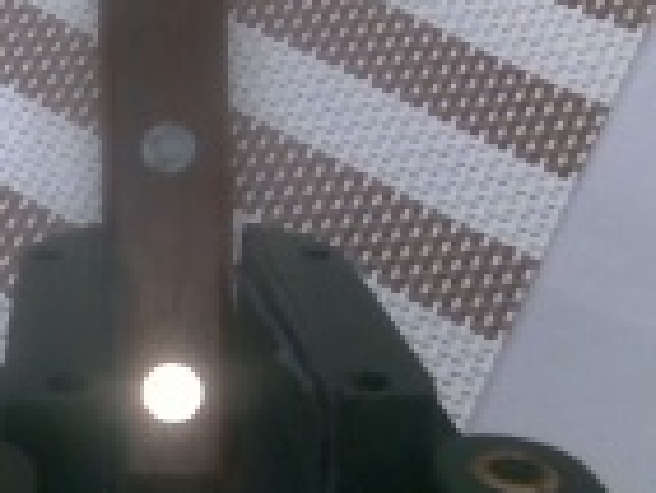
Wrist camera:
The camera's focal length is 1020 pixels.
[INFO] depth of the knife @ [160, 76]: 9 cm.
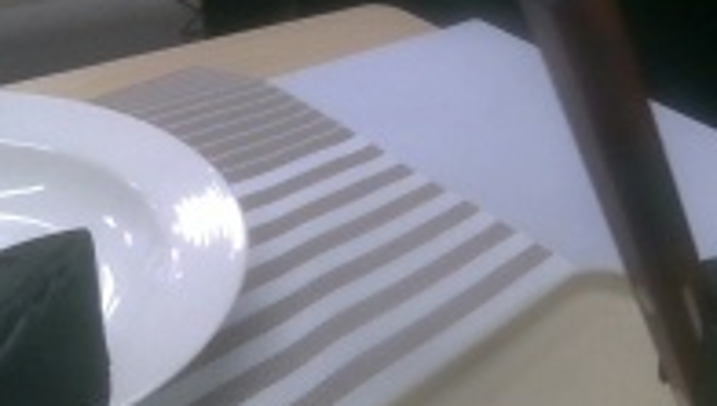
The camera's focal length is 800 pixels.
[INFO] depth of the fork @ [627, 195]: 13 cm.
